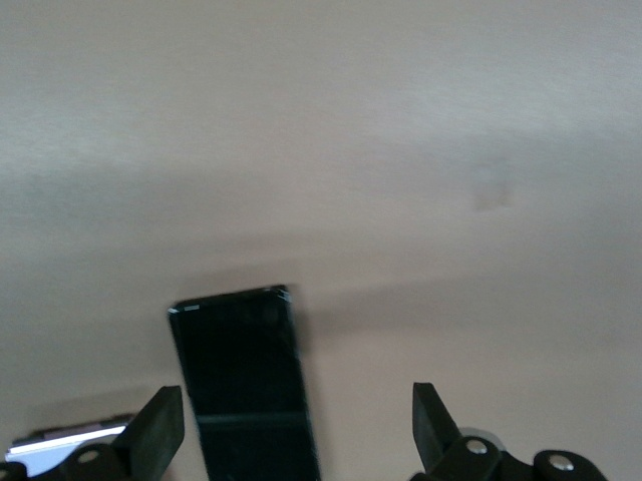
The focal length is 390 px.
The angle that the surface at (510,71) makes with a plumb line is 90°.
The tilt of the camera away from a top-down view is 13°.
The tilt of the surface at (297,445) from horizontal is 2°.
